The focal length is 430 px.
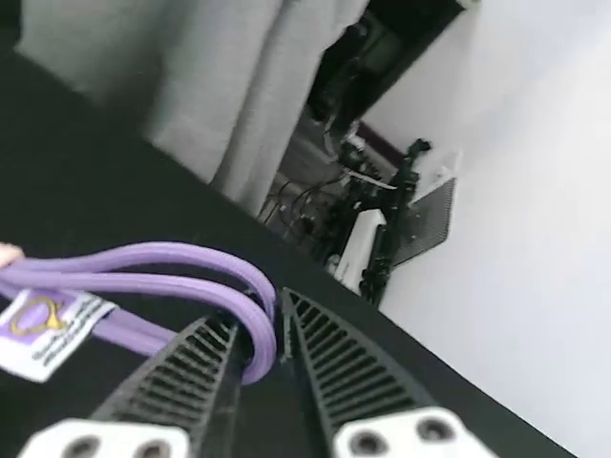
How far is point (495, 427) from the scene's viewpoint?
19.62 inches

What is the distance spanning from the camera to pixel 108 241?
358 mm

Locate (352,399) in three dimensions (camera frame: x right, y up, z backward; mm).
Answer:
(11, -36, -89)

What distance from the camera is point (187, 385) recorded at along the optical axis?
3.70 inches

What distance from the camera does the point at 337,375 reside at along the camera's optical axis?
0.313 feet

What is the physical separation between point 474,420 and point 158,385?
49.0cm

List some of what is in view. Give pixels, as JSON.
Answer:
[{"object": "small tag", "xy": [43, 320]}, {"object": "purple cord", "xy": [144, 282]}]

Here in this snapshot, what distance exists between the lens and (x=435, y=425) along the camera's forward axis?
0.079 metres

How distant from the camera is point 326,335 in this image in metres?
0.108

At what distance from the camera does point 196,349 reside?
4.10 inches

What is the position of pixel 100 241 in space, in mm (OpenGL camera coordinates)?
(-162, -13, -355)

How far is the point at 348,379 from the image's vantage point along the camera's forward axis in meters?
0.094
